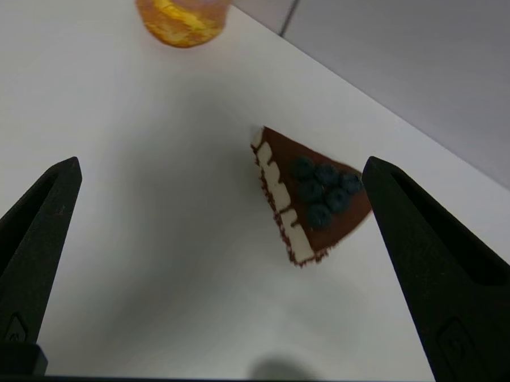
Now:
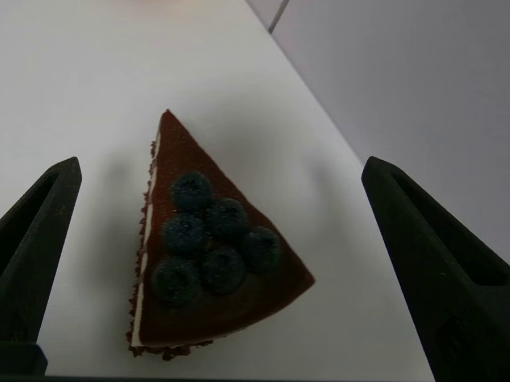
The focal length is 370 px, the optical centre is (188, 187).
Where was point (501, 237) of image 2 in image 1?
[473, 124]
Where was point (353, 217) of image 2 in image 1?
[375, 143]
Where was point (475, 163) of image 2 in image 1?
[442, 86]
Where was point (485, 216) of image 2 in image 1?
[459, 114]
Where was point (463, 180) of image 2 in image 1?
[438, 97]
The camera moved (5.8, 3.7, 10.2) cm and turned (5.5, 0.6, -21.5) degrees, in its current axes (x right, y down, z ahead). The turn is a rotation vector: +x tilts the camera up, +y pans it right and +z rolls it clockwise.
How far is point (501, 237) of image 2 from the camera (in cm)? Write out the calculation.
Same point in image 1: (473, 124)
Lens distortion: small
Corrected for the turn = (473, 124) rotated by (-5.5, -0.6, 21.5) degrees = (464, 267)
Parallax in x = 464 - 501 = -37 px
Pixels from centre = 464 - 188 = 276 px
Depth = (focal length * move right - pixels from centre * move ahead) / parallax = (370 * 5.8 - 276 * 10.2) / (-37) = (2146 - 2815.2) / (-37) = -669.2 / (-37) = 18.1 cm
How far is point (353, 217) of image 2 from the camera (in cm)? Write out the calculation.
Same point in image 1: (375, 143)
Lens distortion: small
Corrected for the turn = (375, 143) rotated by (-5.5, -0.6, 21.5) degrees = (367, 249)
Parallax in y = 249 - 217 = 32 px
Pixels from centre = 249 - 187 = 62 px
Depth = (focal length * move down - pixels from centre * move ahead) / parallax = (370 * 3.7 - 62 * 10.2) / 32 = (1369 - 632.4) / 32 = 736.6 / 32 = 23.0 cm
